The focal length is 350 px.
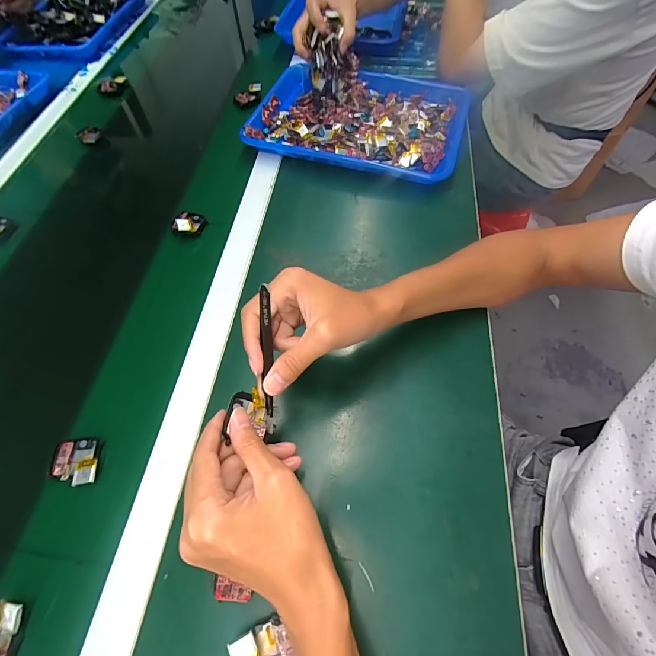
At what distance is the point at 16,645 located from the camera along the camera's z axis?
0.902ft

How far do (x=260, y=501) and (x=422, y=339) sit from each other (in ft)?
0.79

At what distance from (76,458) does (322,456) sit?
0.24 meters

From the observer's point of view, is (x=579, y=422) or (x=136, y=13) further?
(x=579, y=422)

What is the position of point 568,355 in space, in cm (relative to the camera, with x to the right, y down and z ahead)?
(77.6, 9.0, 112.9)

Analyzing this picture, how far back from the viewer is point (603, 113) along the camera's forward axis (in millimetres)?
657

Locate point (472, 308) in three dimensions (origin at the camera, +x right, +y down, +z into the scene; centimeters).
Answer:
(16.3, -2.2, 39.3)

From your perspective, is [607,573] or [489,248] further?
[489,248]

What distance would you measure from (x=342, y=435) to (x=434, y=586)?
140mm

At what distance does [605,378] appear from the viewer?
109.0cm

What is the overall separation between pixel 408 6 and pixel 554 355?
1.03 metres

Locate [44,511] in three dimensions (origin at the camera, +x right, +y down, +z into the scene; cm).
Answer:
(-27.6, 17.8, 33.4)

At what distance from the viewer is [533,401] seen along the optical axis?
3.475 ft

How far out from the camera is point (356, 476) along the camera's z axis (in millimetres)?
325

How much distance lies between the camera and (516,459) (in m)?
0.51

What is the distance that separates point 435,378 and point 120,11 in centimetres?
105.2

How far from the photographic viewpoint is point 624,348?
1.13 meters

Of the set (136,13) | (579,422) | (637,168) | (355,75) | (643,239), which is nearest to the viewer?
(643,239)

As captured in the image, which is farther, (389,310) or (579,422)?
(579,422)

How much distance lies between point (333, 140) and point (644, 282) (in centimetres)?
43.1

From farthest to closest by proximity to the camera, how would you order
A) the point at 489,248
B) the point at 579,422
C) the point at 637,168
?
1. the point at 637,168
2. the point at 579,422
3. the point at 489,248

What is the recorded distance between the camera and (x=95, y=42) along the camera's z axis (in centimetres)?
74.4

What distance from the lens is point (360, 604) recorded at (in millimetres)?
277
